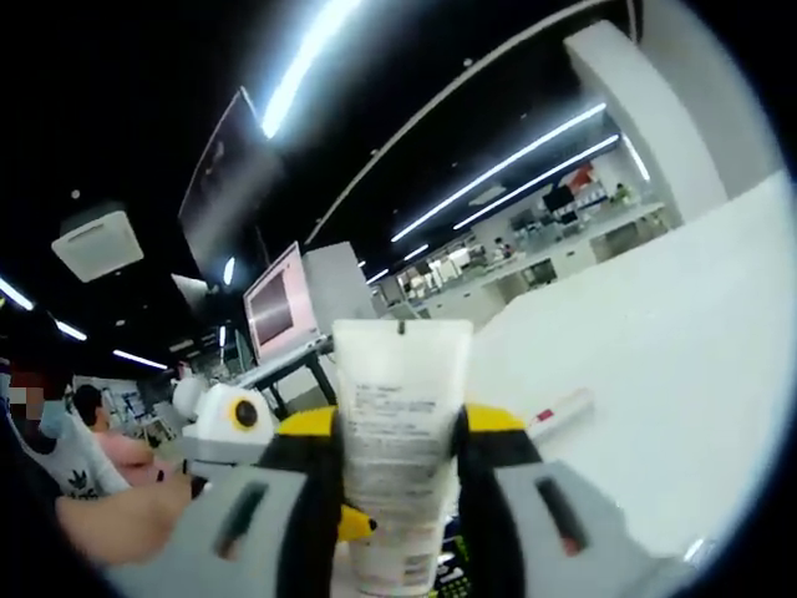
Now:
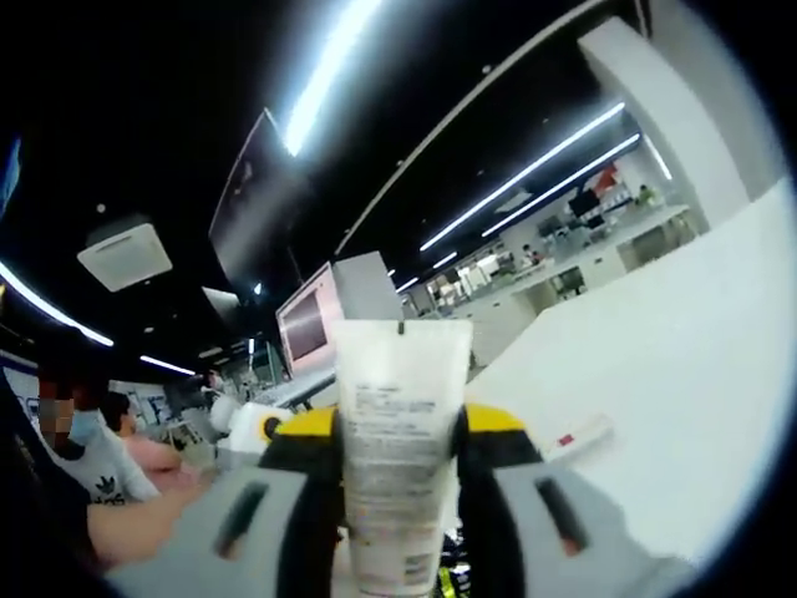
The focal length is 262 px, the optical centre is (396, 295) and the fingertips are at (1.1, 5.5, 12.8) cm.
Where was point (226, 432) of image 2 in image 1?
[192, 419]
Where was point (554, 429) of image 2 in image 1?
[531, 407]
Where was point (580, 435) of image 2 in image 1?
[560, 410]
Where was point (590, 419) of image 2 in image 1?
[570, 394]
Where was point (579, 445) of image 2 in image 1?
[559, 420]
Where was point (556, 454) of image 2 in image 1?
[536, 431]
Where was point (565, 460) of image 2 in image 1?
[547, 440]
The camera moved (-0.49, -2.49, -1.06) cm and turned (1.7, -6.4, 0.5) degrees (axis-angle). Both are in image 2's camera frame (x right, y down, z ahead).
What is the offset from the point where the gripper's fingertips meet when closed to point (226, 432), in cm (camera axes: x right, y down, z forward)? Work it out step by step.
Match in image 1: (192, 419)
Lens distortion: too large to triangulate
Depth: about 17.2 cm
Right of the camera: about -15.1 cm
Down from the camera: about 12.2 cm
From the fingertips = (right, down, depth) - fingertips = (-15.1, 12.2, 17.2) - (1.1, 5.5, 12.8) = (-16.2, 6.7, 4.4) cm
Would the fingertips close on that exact spot? no
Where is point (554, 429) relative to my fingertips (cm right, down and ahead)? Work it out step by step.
Match in image 1: (531, 407)
Lens distortion: too large to triangulate
Depth: about 25.7 cm
Right of the camera: about 20.1 cm
Down from the camera: about 17.0 cm
From the fingertips = (right, down, depth) - fingertips = (20.1, 17.0, 25.7) - (1.1, 5.5, 12.8) = (19.0, 11.5, 12.9) cm
Would the fingertips close on that exact spot? no
